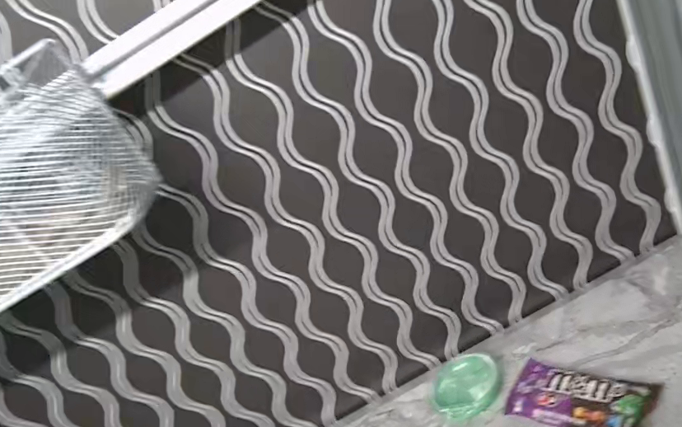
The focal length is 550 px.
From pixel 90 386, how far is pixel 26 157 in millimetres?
297

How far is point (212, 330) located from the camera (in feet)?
1.990

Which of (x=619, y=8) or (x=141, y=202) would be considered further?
(x=619, y=8)

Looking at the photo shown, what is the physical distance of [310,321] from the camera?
0.604 m

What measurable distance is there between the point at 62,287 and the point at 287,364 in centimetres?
23.2

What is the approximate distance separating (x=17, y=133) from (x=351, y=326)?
1.102 ft

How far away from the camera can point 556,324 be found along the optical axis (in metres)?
0.537

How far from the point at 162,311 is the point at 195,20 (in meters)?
0.277

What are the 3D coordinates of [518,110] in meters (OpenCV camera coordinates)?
(0.173, -0.092, 0.527)

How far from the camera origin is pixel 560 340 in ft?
1.693

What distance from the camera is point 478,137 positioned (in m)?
0.536

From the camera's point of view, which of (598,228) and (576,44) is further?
(598,228)

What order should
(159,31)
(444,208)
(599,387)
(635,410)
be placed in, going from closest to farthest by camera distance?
(635,410) → (599,387) → (159,31) → (444,208)

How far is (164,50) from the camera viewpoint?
487 mm

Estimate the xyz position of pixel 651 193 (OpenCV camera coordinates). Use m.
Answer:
(0.332, -0.020, 0.554)

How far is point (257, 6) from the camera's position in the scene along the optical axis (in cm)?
49.9

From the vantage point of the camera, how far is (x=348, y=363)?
62.0 cm

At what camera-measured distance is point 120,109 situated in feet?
1.738

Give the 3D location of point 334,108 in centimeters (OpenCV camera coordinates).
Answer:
(-0.2, -8.8, 52.9)

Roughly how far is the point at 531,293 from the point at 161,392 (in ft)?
1.395

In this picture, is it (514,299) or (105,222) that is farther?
(514,299)

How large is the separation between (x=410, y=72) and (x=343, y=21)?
0.233 ft

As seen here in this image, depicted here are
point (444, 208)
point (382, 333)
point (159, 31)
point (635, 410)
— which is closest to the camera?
point (635, 410)
